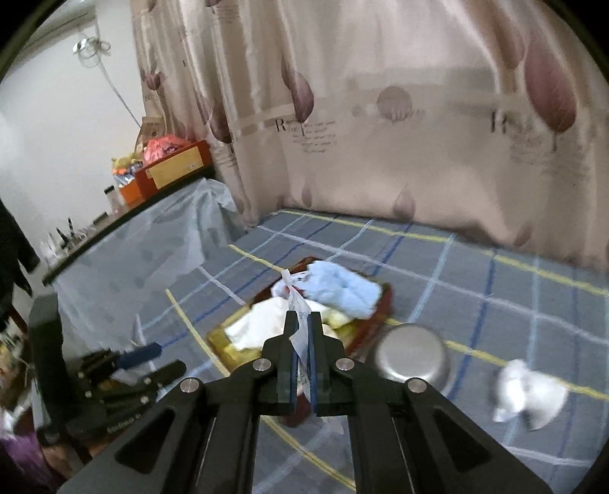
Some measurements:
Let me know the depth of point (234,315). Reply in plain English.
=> The camera is separated from point (234,315) by 346 millimetres.
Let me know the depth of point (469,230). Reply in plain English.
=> The camera is separated from point (469,230) by 387 millimetres.
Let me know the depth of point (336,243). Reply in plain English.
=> The camera is separated from point (336,243) by 521 millimetres.
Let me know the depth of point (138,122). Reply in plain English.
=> The camera is separated from point (138,122) by 932 millimetres.
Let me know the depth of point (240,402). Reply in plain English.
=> The camera is separated from point (240,402) by 60 millimetres.
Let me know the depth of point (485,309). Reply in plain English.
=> The camera is separated from point (485,309) by 275 millimetres.
